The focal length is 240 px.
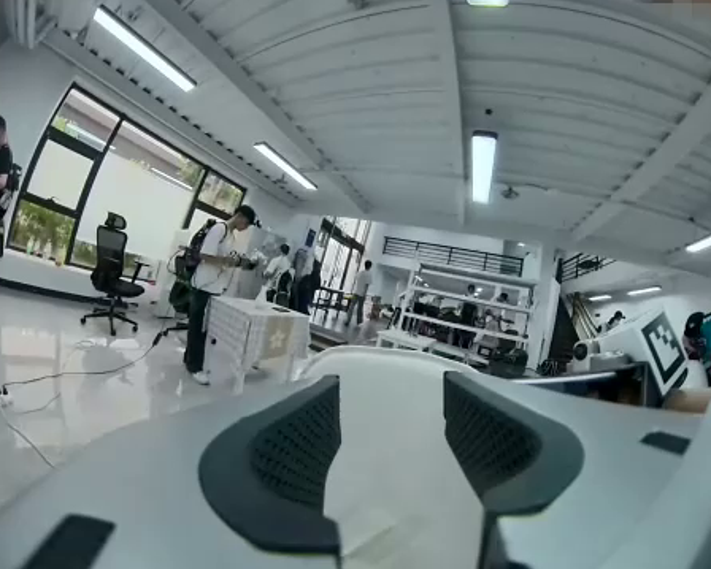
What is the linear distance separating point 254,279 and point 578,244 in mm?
5664

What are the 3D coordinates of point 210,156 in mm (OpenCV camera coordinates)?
(-2483, -2071, 3458)

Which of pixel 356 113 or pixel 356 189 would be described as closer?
pixel 356 113

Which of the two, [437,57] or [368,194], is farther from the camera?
[368,194]

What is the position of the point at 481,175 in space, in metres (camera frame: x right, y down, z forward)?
(1.144, -1.010, 1.880)

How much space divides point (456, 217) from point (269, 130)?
125.28 inches

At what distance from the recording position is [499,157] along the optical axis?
200.3cm

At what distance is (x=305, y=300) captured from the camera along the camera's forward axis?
17.596ft

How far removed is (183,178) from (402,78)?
143.54 inches

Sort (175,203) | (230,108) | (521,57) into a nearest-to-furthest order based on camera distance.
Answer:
(521,57) < (230,108) < (175,203)

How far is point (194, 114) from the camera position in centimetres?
259.3

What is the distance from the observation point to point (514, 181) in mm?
2211

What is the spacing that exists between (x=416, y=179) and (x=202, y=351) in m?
3.16

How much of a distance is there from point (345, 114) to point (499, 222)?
115.43 inches

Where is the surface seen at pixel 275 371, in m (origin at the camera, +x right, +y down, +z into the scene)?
(-0.914, 0.986, 2.648)

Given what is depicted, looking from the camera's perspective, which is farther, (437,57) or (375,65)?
(375,65)

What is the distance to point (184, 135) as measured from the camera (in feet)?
9.29

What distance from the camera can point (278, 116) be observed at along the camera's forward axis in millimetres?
2247

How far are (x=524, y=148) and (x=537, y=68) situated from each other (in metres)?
0.90

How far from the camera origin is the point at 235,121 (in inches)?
104.15

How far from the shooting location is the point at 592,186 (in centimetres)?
172.6

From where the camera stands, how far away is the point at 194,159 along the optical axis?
3.34 meters

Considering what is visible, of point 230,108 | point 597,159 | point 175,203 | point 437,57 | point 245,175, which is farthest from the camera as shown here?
point 245,175
